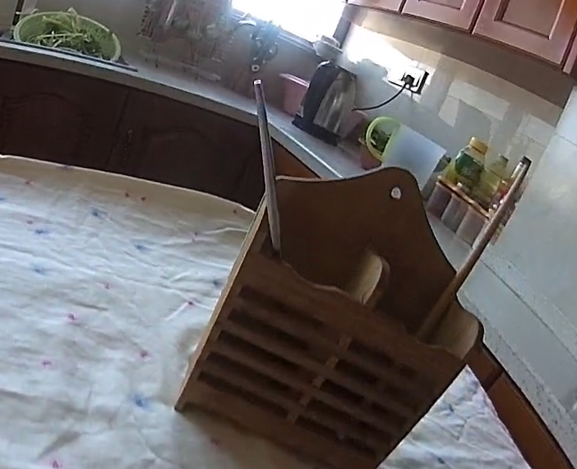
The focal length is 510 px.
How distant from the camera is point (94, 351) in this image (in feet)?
0.992

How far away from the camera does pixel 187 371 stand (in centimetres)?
30.7

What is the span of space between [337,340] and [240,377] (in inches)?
2.43

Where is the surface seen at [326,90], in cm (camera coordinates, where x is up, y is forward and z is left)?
(41.7, 144.6, -13.0)

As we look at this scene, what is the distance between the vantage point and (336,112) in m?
1.478

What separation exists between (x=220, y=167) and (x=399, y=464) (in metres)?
1.091

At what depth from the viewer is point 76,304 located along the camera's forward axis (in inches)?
13.33

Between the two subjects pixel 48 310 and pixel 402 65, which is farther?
pixel 402 65

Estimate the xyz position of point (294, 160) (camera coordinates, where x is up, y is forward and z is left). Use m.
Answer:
(0.173, 1.196, -0.020)

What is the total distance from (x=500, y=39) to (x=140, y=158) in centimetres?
95.4

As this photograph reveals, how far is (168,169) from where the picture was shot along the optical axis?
1.305 metres

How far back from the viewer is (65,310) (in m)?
0.326

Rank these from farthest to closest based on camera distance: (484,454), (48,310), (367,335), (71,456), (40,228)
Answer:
(484,454) → (40,228) → (48,310) → (367,335) → (71,456)

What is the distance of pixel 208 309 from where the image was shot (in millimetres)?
420

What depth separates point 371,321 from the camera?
0.275 meters

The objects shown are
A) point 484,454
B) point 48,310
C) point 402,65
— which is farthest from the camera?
point 402,65

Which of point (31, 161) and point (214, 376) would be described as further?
point (31, 161)

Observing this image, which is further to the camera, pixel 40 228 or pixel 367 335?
pixel 40 228

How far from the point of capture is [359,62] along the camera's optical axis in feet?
6.632

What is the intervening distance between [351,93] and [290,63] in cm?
43.0

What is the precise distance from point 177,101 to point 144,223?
812mm

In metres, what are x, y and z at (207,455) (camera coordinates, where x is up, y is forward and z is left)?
(-0.127, 0.272, 0.044)

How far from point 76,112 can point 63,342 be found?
3.239 ft
